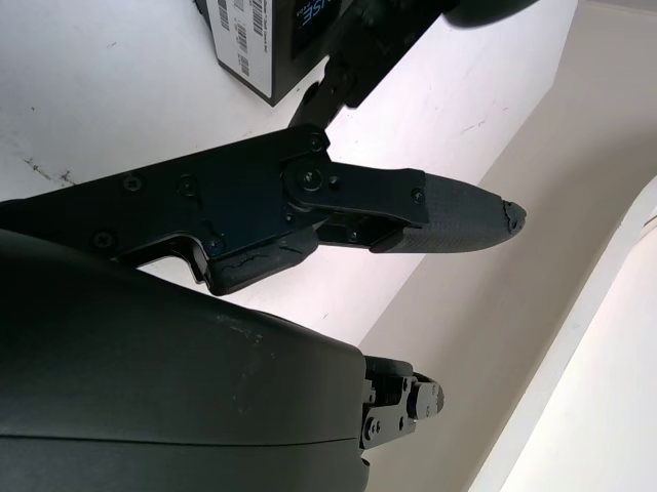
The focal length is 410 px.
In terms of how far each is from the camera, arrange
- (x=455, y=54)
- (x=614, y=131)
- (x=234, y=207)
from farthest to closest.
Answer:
(x=614, y=131) > (x=455, y=54) > (x=234, y=207)

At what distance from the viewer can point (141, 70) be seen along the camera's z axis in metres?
0.195

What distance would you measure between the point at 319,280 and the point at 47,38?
0.387m

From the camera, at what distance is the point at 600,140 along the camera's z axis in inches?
40.10

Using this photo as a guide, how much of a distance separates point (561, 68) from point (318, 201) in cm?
123.7

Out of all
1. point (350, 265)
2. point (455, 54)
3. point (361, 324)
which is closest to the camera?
point (455, 54)

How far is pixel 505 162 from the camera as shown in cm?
98.7

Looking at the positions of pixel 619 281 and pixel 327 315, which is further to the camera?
pixel 619 281

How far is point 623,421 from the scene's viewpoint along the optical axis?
0.745m

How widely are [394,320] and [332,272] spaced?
36.6cm

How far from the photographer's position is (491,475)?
699mm

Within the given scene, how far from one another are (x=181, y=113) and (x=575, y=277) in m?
0.943

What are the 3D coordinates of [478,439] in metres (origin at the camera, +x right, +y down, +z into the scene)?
(0.285, 0.388, 0.807)

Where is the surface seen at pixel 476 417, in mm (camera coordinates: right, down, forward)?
(285, 349, 818)

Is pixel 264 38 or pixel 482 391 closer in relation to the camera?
pixel 264 38

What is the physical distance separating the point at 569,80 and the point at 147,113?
117.0 cm

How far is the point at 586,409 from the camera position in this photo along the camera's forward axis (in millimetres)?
754

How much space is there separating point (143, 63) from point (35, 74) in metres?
0.046

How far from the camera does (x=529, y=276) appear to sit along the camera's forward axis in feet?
2.985

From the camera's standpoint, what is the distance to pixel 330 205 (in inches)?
3.47

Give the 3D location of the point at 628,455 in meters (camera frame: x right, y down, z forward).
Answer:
(0.528, 0.379, 0.725)

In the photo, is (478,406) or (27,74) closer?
(27,74)

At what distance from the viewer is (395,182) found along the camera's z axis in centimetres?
9.6
